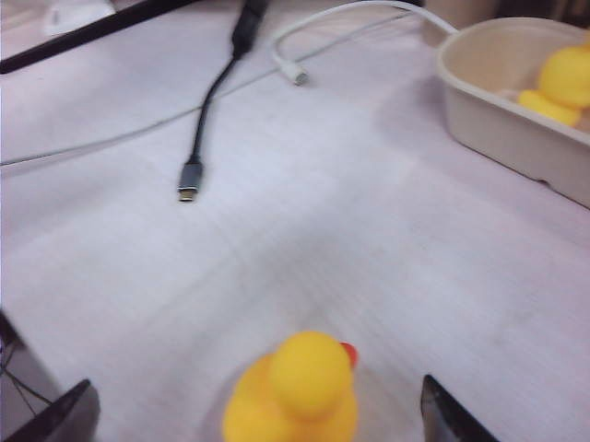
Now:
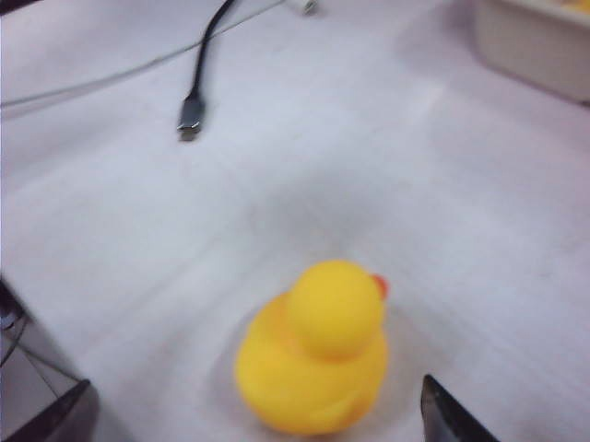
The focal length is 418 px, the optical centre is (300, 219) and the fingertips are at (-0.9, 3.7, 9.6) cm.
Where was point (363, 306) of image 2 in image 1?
[333, 375]
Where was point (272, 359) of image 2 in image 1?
[255, 419]
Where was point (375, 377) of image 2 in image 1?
[344, 435]
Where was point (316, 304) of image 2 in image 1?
[293, 372]
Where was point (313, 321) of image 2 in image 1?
[291, 388]
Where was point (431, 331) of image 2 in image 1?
[397, 392]
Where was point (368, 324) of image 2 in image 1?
[337, 391]
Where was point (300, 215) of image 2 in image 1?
[284, 276]
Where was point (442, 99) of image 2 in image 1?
[415, 172]
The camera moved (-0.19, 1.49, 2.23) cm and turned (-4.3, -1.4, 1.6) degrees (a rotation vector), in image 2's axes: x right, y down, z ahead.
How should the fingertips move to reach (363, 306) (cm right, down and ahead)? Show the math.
Same point in image 1: (333, 375)
Lens distortion: small
With the camera's turn undone = (333, 375) rotated by (4.3, 1.4, -1.6) degrees = (346, 339)
Disparity in y = 339 - 306 = 33 px
Pixels from centre = 339 - 219 = 120 px
Depth = (focal length · move down - pixels from centre · move ahead) / disparity = (418 · 1.49 - 120 · 2.23) / 33 = (622.82 - 267.6) / 33 = 355.22 / 33 = 10.8 cm
Right of the camera = (x - centre x) · depth / focal length = (363 - 300) · 10.8 / 418 = 1.6 cm
Down from the camera = (y - centre y) · depth / focal length = (306 - 219) · 10.8 / 418 = 2.2 cm
From the fingertips = (right, down, depth) - fingertips = (1.6, 2.2, 10.8) - (-0.9, 3.7, 9.6) = (2.5, -1.5, 1.2) cm
Between the fingers? no
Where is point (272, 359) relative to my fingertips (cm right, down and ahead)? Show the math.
Same point in image 1: (255, 419)
Lens distortion: small
With the camera's turn undone = (255, 419) rotated by (4.3, 1.4, -1.6) degrees = (272, 382)
Disparity in y = 382 - 359 = 23 px
Pixels from centre = 382 - 219 = 163 px
Depth = (focal length · move down - pixels from centre · move ahead) / disparity = (418 · 1.49 - 163 · 2.23) / 23 = (622.82 - 363.49) / 23 = 259.33 / 23 = 11.3 cm
Right of the camera = (x - centre x) · depth / focal length = (272 - 300) · 11.3 / 418 = -0.8 cm
Down from the camera = (y - centre y) · depth / focal length = (359 - 219) · 11.3 / 418 = 3.8 cm
From the fingertips = (right, down, depth) - fingertips = (-0.8, 3.8, 11.3) - (-0.9, 3.7, 9.6) = (0.1, 0.1, 1.7) cm
Between the fingers? maybe
